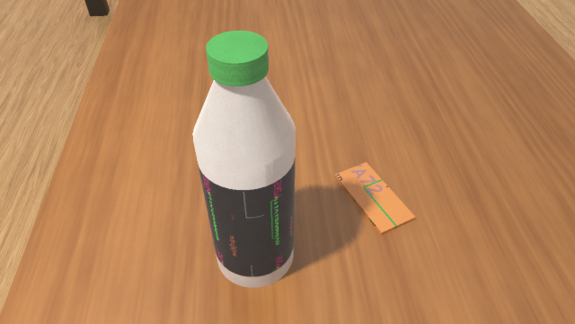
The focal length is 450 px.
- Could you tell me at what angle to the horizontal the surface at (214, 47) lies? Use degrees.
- ~0 degrees.
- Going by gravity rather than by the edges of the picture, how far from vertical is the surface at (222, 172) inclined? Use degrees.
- ~0 degrees.
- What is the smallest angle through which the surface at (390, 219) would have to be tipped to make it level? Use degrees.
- ~0 degrees.
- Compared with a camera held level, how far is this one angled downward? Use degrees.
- ~45 degrees.
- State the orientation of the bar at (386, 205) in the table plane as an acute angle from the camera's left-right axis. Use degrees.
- ~63 degrees.
